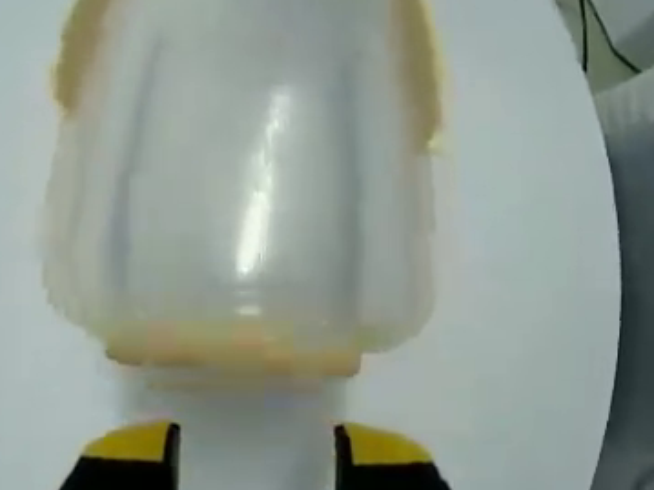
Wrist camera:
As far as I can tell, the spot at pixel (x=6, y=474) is 11.2 cm from the camera.
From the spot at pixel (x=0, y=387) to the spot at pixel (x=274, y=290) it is 14.0 cm.
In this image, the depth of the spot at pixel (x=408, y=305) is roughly 17.3 cm.
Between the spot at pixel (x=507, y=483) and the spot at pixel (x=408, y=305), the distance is 12.7 cm.
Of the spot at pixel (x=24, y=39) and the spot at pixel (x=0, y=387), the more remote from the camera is the spot at pixel (x=24, y=39).
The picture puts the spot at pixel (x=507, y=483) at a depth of 17.0 cm.
